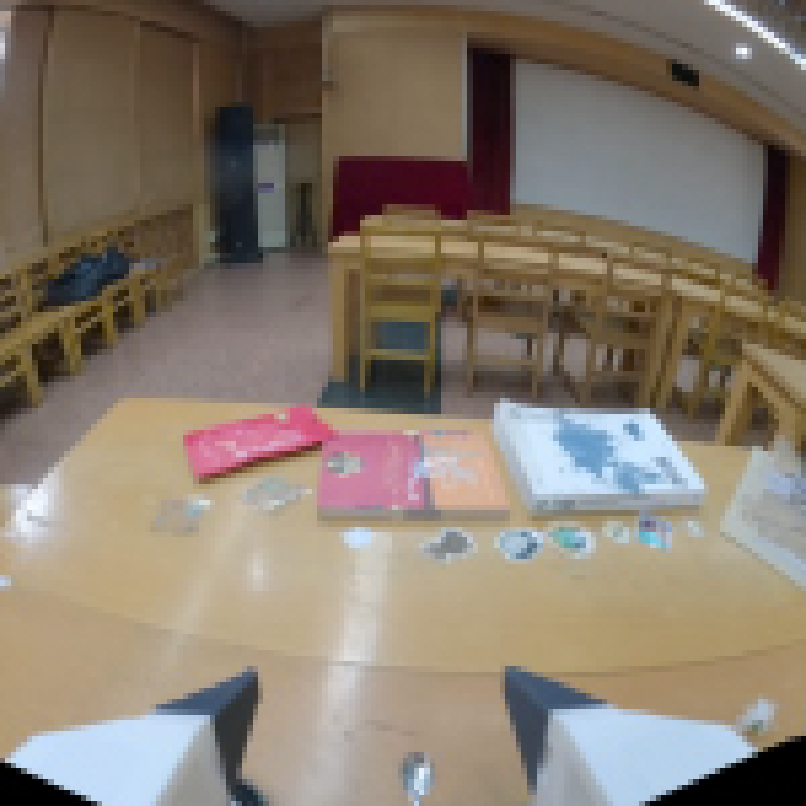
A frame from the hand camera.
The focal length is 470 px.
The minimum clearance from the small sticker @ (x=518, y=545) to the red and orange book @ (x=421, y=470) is 29 millimetres.
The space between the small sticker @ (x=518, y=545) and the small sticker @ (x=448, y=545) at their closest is 25 millimetres.
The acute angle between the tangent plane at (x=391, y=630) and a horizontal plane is 0°.
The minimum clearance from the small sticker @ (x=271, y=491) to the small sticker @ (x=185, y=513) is 48 millimetres.
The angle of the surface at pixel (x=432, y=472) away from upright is 88°.
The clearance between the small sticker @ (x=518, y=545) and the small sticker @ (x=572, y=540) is 12 millimetres.
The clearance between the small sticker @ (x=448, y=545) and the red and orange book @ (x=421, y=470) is 25 millimetres.
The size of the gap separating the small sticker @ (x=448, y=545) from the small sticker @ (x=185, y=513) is 268 millimetres.
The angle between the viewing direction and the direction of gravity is 62°.
